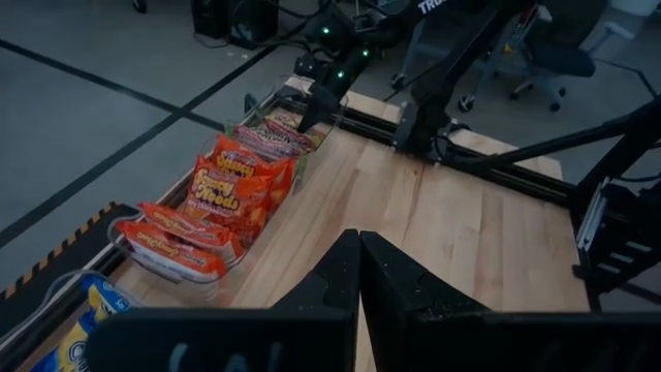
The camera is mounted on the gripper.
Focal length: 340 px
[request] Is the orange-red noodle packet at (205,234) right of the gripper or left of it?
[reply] The orange-red noodle packet at (205,234)? left.
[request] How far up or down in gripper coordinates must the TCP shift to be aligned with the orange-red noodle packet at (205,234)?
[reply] Go 14.5 centimeters down.
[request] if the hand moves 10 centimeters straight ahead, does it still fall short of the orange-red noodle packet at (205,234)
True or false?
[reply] true
